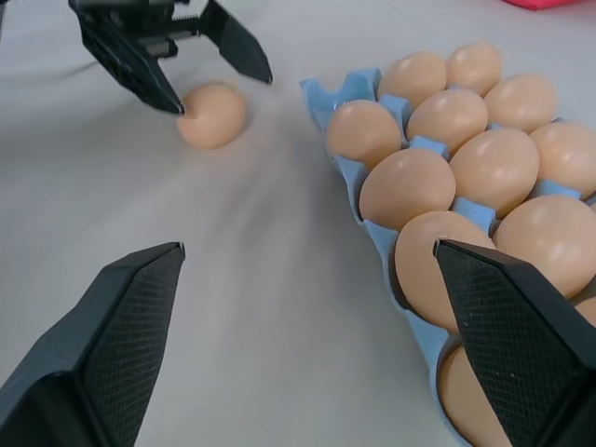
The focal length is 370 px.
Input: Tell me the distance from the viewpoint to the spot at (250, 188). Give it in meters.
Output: 0.234 meters
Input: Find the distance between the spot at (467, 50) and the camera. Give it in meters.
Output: 0.251 meters
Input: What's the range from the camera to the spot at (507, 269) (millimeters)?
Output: 74 millimeters
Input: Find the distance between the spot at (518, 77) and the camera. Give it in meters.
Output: 0.226 meters
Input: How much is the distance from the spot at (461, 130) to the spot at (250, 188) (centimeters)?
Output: 12.8 centimeters
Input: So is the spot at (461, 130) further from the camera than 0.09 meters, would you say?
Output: Yes
